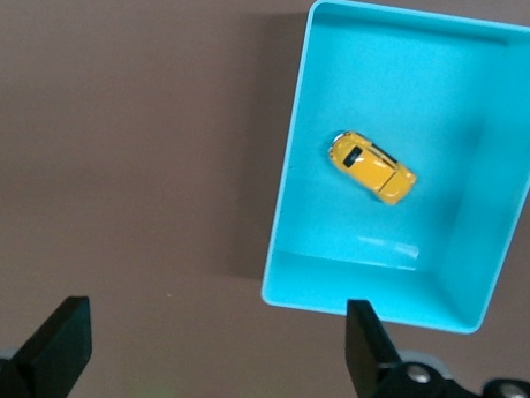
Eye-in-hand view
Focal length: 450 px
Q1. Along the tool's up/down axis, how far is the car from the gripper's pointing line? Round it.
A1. 1 cm up relative to the gripper axis.

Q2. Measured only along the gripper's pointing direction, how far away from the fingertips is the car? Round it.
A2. 33 cm from the fingertips.

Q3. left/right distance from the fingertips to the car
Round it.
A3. Something like 13 cm to the right.

